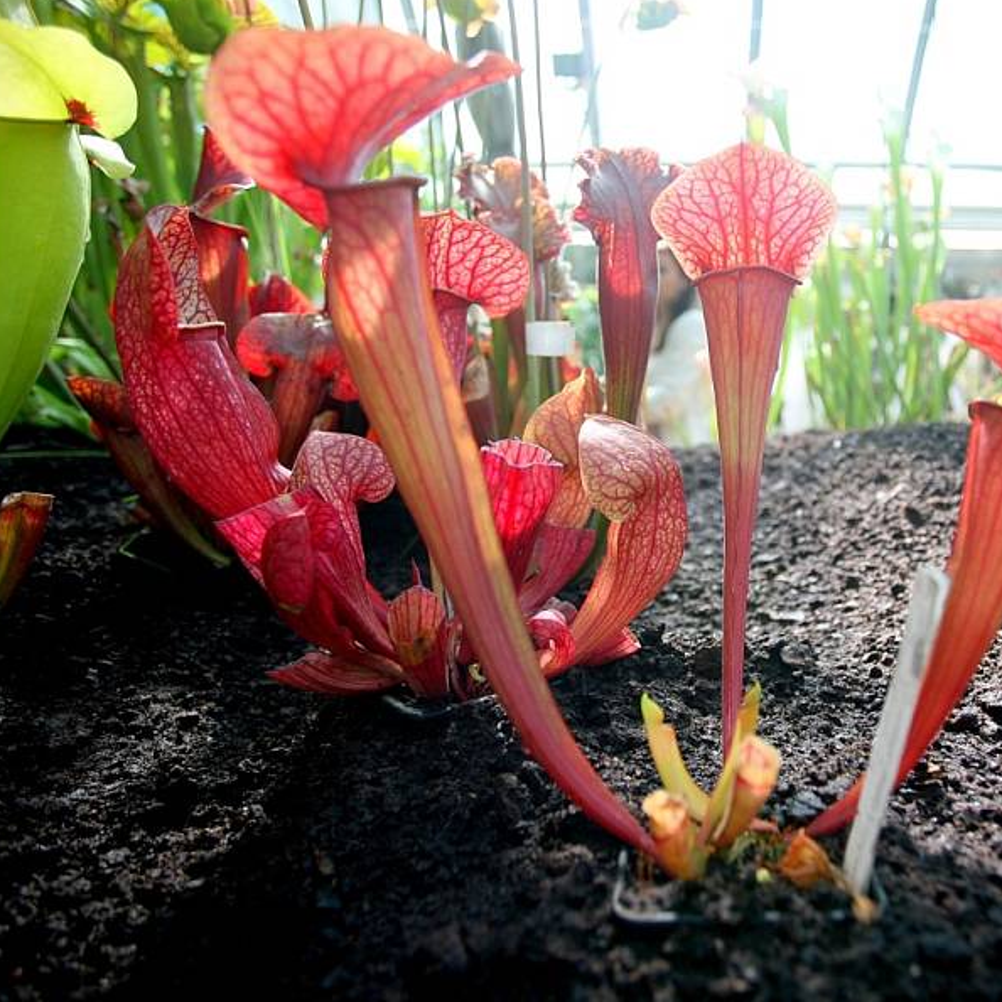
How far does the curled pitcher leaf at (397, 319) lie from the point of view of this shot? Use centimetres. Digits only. 33.1
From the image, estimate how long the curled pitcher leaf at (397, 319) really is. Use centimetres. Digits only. 27.8
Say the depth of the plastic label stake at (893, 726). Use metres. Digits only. 0.313
